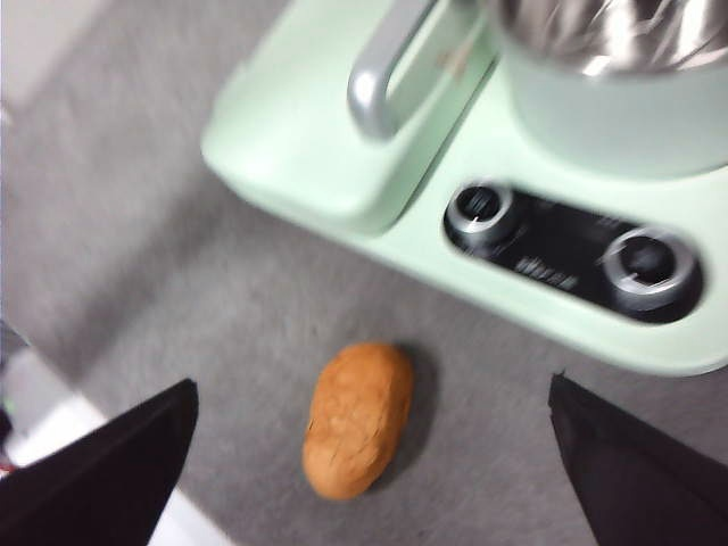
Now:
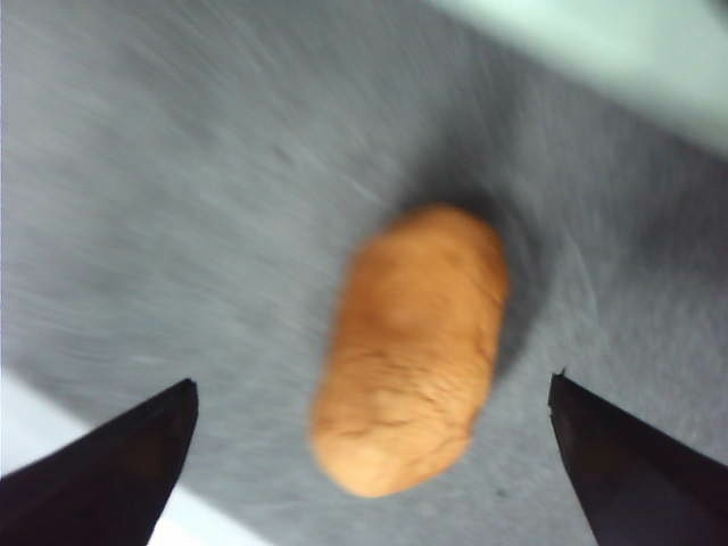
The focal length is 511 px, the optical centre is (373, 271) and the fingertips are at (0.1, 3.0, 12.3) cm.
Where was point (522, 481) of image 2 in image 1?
[434, 523]
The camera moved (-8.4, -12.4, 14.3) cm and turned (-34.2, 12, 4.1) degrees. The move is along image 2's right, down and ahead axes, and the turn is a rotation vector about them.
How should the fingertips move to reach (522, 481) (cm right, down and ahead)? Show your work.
Match in image 1: (434, 523)
Lens distortion: small
With the camera's turn undone = (434, 523) rotated by (34.2, -12, -4.1) degrees = (328, 198)
Disparity in y = 198 − 481 = -283 px
Pixels from centre = 198 − 271 = -73 px
Depth = (focal length × move down − pixels from centre × move ahead) ÷ disparity = (511 × (-12.4) − (-73) × 14.3) ÷ (-283) = (-6336.4 − (-1043.9)) ÷ (-283) = -5292.5 ÷ (-283) = 18.7 cm
Right of the camera = (x − centre x) × depth ÷ focal length = (522 − 373) × 18.7 ÷ 511 = 5.5 cm
Down from the camera = (y − centre y) × depth ÷ focal length = (481 − 271) × 18.7 ÷ 511 = 7.7 cm
From the fingertips = (right, down, depth) − fingertips = (5.5, 7.7, 18.7) − (0.1, 3.0, 12.3) = (5.4, 4.7, 6.4) cm
Would the fingertips close on that exact spot? no
